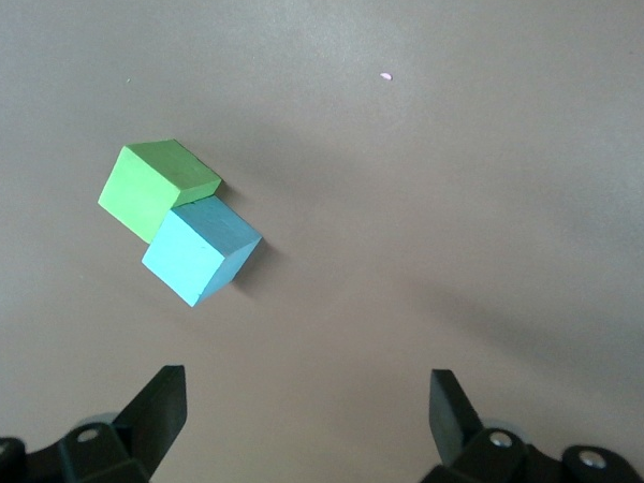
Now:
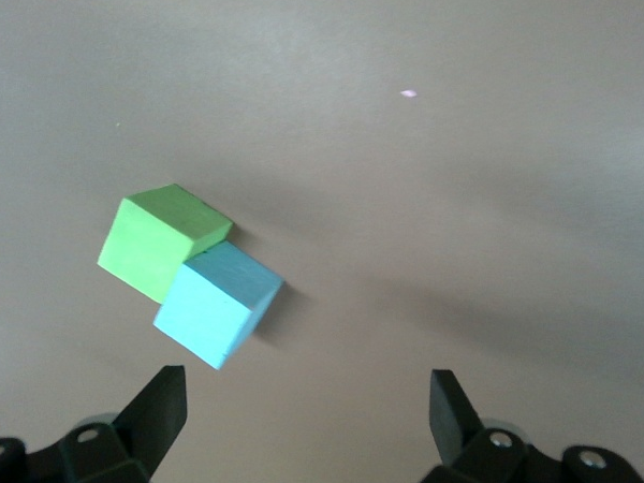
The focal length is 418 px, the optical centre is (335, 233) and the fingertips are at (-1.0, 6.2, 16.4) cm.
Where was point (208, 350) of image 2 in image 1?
[186, 289]
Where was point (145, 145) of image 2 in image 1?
[150, 101]
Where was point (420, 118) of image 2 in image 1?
[396, 101]
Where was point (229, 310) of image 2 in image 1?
[206, 255]
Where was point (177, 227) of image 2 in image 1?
[168, 176]
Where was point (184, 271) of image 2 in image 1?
[170, 216]
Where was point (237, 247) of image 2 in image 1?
[223, 202]
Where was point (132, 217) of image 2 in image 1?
[130, 164]
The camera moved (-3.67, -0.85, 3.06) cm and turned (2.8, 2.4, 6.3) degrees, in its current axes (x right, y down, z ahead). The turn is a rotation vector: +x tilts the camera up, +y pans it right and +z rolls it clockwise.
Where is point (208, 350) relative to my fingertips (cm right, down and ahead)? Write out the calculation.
In image 1: (186, 289)
Lens distortion: small
With the camera's turn undone = (186, 289) rotated by (-2.8, -2.4, -6.3) degrees = (173, 328)
Parallax in x = 173 - 208 = -35 px
Pixels from centre = 173 - 335 = -162 px
Depth = (focal length * move right - pixels from centre * move ahead) / parallax = (418 * (-3.67) - (-162) * 3.06) / (-35) = (-1534.06 - (-495.72)) / (-35) = -1038.34 / (-35) = 29.7 cm
Right of the camera = (x - centre x) * depth / focal length = (208 - 335) * 29.7 / 418 = -9.0 cm
Down from the camera = (y - centre y) * depth / focal length = (350 - 233) * 29.7 / 418 = 8.3 cm
From the fingertips = (right, down, depth) - fingertips = (-9.0, 8.3, 29.7) - (-1.0, 6.2, 16.4) = (-8.0, 2.1, 13.3) cm
Between the fingers? no
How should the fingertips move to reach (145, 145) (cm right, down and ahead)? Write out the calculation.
In image 1: (150, 101)
Lens distortion: small
With the camera's turn undone = (150, 101) rotated by (-2.8, -2.4, -6.3) degrees = (119, 143)
Parallax in x = 119 - 145 = -26 px
Pixels from centre = 119 - 335 = -216 px
Depth = (focal length * move right - pixels from centre * move ahead) / parallax = (418 * (-3.67) - (-216) * 3.06) / (-26) = (-1534.06 - (-660.96)) / (-26) = -873.1 / (-26) = 33.6 cm
Right of the camera = (x - centre x) * depth / focal length = (145 - 335) * 33.6 / 418 = -15.3 cm
Down from the camera = (y - centre y) * depth / focal length = (145 - 233) * 33.6 / 418 = -7.1 cm
From the fingertips = (right, down, depth) - fingertips = (-15.3, -7.1, 33.6) - (-1.0, 6.2, 16.4) = (-14.3, -13.3, 17.2) cm
Between the fingers? no
